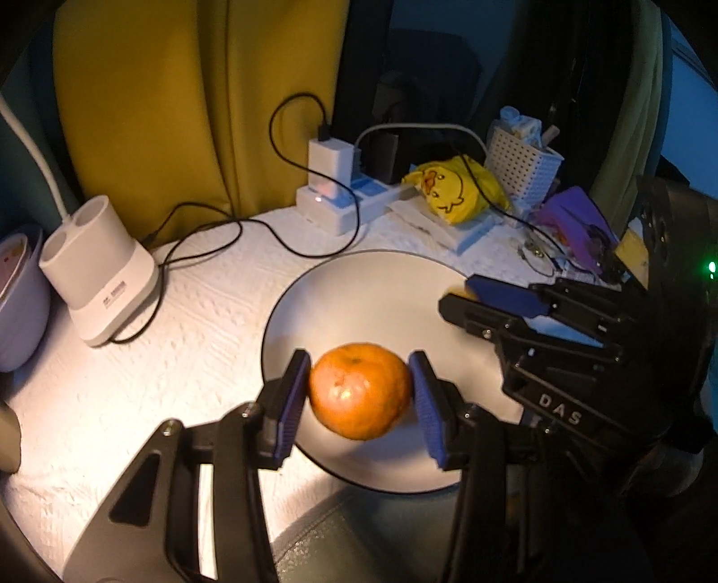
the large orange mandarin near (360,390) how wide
Probably around 1.5 inches.
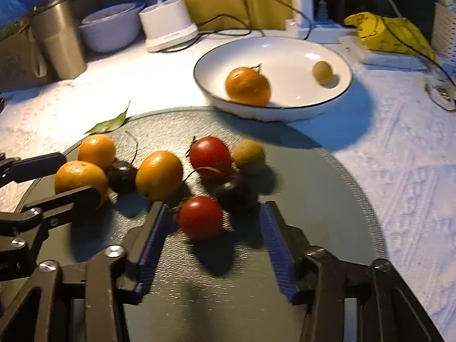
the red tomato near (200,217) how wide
Probably around 1.1 inches.
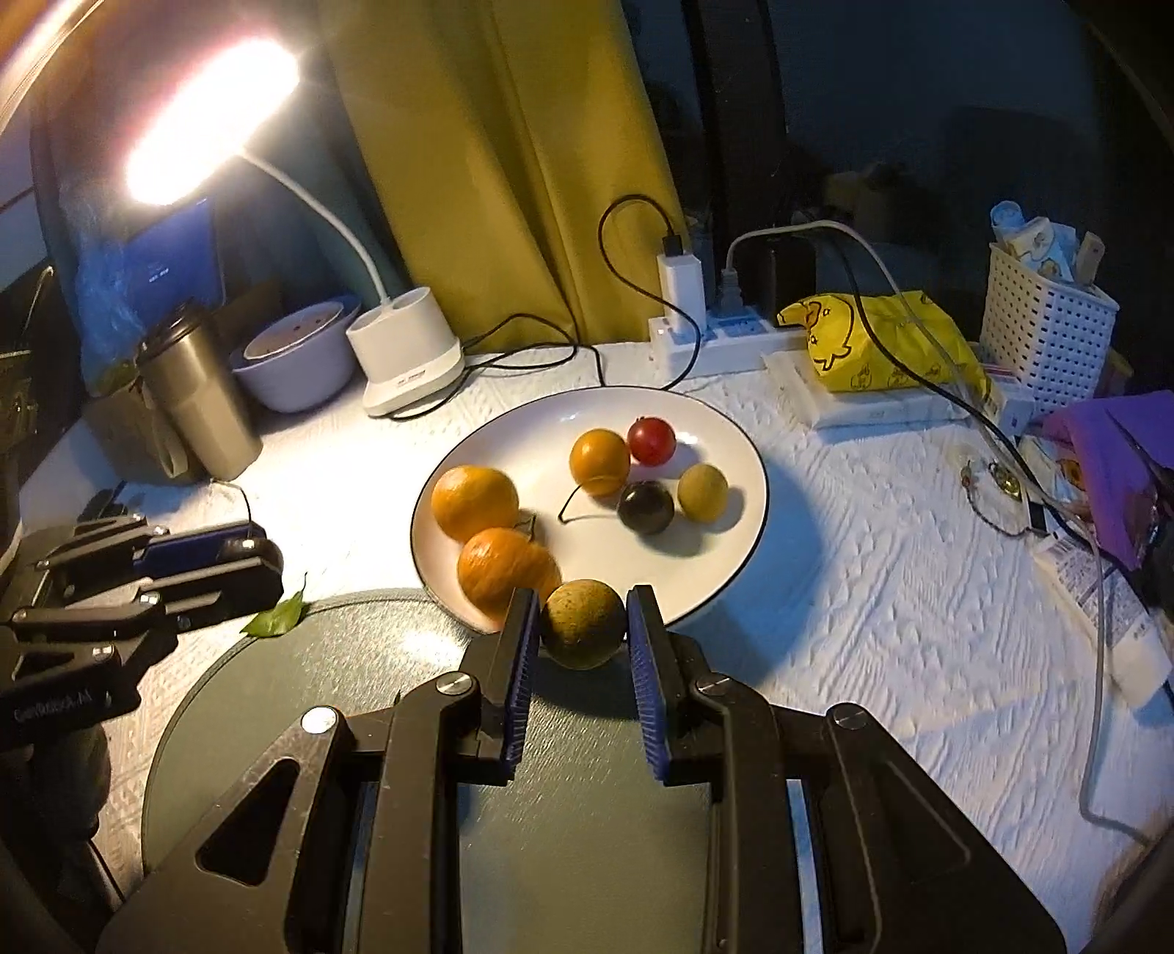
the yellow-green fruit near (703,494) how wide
Probably around 1.0 inches.
